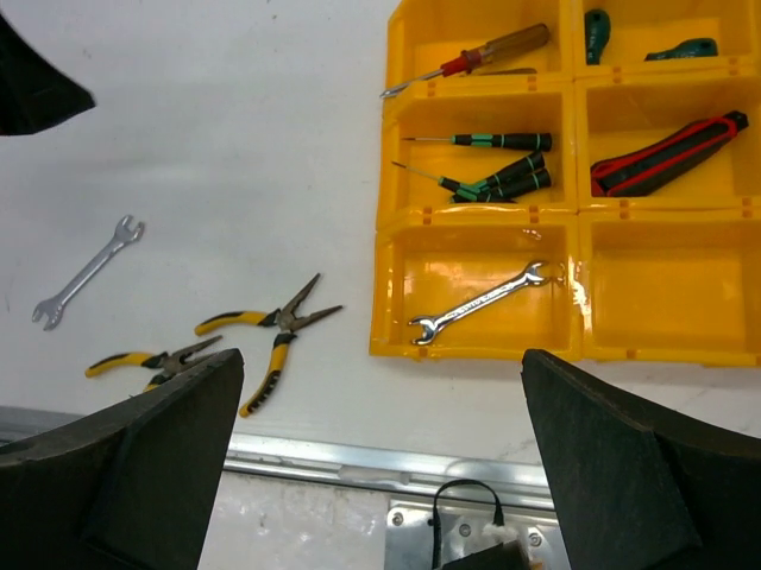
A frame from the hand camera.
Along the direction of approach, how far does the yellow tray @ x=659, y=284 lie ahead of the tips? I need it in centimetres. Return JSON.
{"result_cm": 20.2}

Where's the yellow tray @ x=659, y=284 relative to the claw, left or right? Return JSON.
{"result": "right"}

